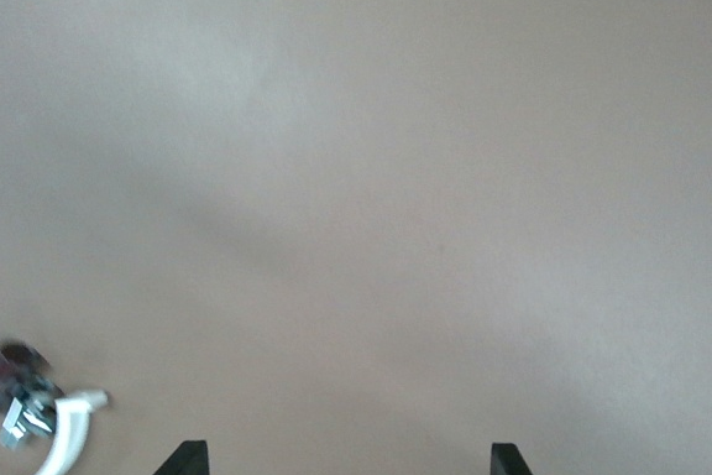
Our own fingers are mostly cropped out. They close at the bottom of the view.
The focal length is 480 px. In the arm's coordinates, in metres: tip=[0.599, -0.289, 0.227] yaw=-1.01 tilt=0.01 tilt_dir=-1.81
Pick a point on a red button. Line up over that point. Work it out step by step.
Red button: pixel (11, 382)
Where the gripper would land: (365, 337)
Error right in the image ≈ -0.284 m
Error up in the image ≈ -0.029 m
Image right, in the arm's axes = (cos(yaw), sin(yaw)) = (cos(-1.01), sin(-1.01)) = (0.532, -0.847)
Image up, in the arm's axes = (-sin(yaw), cos(yaw)) = (0.847, 0.532)
Move = error right · image right + error up · image up = -0.284 · (0.532, -0.847) + (-0.029) · (0.847, 0.532) = (-0.176, 0.225) m
Target = tip + move = (0.599, -0.289) + (-0.176, 0.225) = (0.423, -0.064) m
Length of the move = √((-0.176)² + 0.225²) = 0.286 m
Lined up before the move (within 0.02 m)? 0.286 ≥ 0.02, so no
